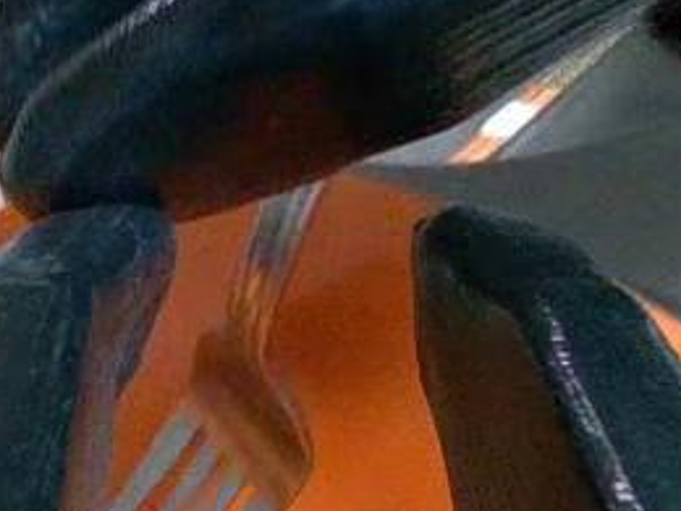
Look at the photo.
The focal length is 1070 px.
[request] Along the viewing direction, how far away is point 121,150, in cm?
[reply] 9.9 centimetres
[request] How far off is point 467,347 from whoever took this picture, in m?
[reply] 0.090 metres
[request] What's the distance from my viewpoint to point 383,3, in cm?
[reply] 8.7 centimetres
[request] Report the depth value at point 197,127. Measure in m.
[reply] 0.096 metres
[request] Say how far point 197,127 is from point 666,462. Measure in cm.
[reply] 4.9 centimetres
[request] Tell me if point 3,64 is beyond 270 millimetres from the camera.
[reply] no
